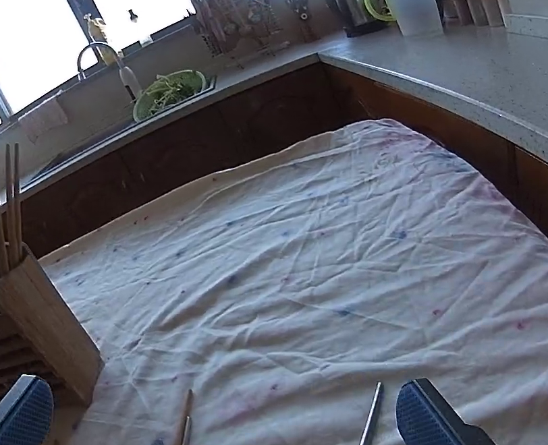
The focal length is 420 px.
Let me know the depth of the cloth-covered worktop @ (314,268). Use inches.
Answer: About 14.9 in.
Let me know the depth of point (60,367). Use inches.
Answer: About 11.9 in.
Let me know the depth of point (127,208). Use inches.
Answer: About 54.0 in.
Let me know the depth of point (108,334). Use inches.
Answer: About 15.9 in.
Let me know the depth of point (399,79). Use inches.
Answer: About 25.9 in.
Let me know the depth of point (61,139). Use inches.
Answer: About 68.5 in.
